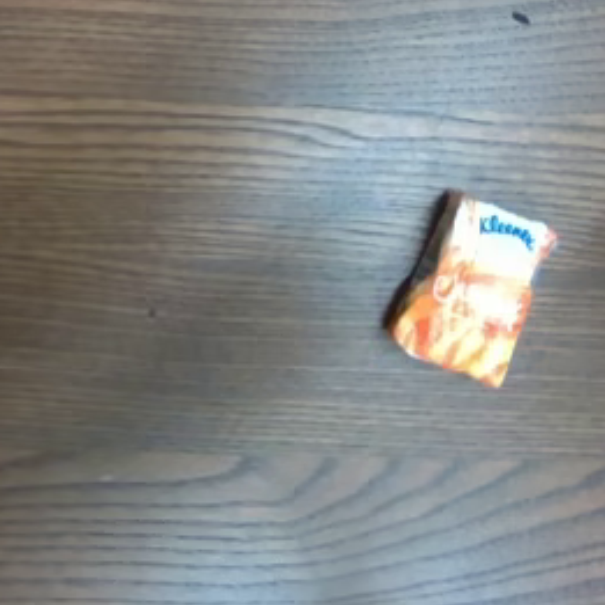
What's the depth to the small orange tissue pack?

~32.4 cm

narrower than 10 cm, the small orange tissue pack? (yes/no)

yes

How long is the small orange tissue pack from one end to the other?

~7.3 cm

